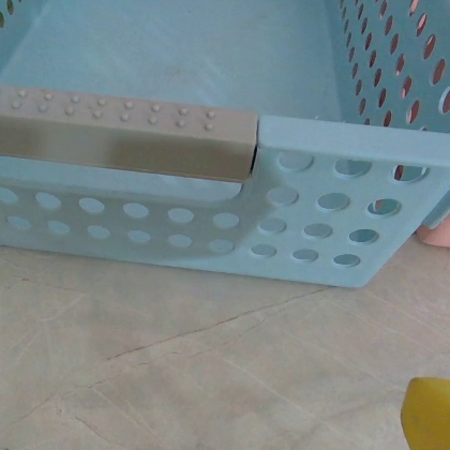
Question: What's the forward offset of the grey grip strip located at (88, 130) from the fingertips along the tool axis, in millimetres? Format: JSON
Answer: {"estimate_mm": 33}

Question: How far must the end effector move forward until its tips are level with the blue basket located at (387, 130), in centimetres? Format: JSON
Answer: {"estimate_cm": 3.2}

